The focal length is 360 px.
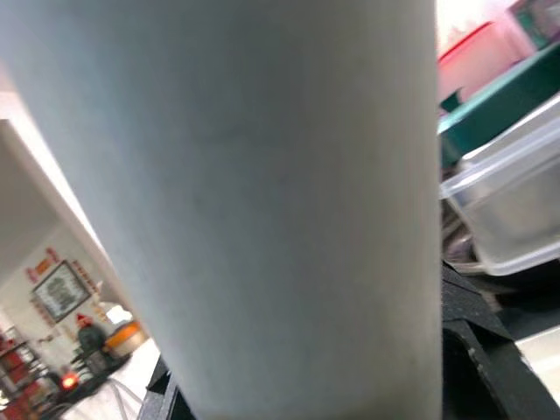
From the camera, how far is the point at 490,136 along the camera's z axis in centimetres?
43.1

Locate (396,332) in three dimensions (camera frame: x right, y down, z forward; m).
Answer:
(0.019, 0.020, 0.056)

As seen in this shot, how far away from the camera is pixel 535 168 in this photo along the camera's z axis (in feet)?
1.306

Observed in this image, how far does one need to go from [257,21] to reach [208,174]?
0.058 feet

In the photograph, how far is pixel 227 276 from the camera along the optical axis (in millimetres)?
49

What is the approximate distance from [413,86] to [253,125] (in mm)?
22

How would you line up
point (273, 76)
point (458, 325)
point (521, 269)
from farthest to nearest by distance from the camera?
point (521, 269) → point (458, 325) → point (273, 76)

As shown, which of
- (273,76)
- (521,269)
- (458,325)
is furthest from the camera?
(521,269)

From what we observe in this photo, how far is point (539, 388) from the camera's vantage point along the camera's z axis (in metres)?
0.060

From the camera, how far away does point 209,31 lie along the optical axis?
3.7 cm

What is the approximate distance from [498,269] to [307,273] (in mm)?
456

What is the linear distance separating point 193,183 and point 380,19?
29mm

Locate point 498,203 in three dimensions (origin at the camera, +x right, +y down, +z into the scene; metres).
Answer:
(0.259, -0.001, 0.421)

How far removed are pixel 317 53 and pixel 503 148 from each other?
43.7 centimetres

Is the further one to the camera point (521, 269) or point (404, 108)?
point (521, 269)

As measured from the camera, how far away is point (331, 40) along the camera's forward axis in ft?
0.128

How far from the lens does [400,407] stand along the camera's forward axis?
62mm

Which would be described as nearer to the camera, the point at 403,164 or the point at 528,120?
the point at 403,164

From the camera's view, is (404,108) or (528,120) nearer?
(404,108)

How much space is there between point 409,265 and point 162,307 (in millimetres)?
39

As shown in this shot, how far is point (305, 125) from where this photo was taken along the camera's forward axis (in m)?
0.041

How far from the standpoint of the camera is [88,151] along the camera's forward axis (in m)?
0.046

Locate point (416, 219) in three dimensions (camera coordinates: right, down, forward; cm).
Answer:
(2.0, 0.2, 5.2)
